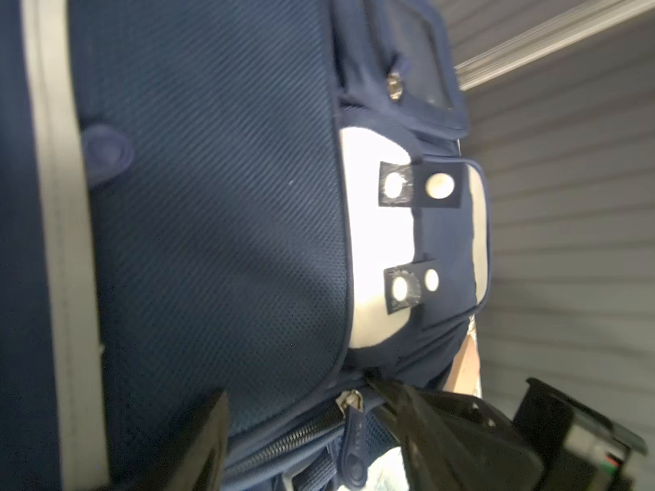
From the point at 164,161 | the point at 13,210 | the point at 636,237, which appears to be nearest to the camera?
the point at 13,210

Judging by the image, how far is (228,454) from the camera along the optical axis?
0.307ft

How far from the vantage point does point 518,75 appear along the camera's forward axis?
61.9 cm

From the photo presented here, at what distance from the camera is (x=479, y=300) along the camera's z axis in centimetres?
24.9

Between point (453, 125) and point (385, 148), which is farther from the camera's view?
point (453, 125)

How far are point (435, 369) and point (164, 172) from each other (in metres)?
0.198

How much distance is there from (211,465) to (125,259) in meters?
0.062

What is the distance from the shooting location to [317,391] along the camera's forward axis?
4.85 inches

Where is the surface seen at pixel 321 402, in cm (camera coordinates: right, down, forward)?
(-0.3, 6.8, 12.8)

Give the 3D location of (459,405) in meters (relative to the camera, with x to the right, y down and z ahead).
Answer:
(0.076, 0.087, 0.166)

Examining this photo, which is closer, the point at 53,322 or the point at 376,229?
the point at 53,322

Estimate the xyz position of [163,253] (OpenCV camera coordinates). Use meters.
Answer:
(-0.051, 0.002, 0.082)

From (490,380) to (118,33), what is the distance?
0.763 meters

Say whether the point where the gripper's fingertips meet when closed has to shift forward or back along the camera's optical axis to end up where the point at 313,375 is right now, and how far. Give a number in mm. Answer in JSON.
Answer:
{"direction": "forward", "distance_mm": 27}

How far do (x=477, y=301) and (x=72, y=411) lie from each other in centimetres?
26.4

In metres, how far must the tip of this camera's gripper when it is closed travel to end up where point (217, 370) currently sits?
0.033

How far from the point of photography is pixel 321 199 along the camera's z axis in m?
0.124

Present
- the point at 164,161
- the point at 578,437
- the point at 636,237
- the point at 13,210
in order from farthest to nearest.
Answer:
the point at 636,237 > the point at 578,437 > the point at 164,161 > the point at 13,210

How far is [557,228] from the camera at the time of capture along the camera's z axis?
563 millimetres

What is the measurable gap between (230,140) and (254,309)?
0.191ft

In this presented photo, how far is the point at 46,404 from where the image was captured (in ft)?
0.208

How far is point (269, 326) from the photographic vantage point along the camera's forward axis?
107 mm

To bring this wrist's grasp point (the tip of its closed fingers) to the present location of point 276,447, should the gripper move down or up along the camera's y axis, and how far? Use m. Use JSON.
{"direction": "down", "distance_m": 0.026}

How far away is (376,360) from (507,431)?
0.067m

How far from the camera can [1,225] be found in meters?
0.058

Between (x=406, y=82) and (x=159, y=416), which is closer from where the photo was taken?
(x=159, y=416)

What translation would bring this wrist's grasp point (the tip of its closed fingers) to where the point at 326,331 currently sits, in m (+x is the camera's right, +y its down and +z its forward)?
(0.006, -0.014, 0.032)
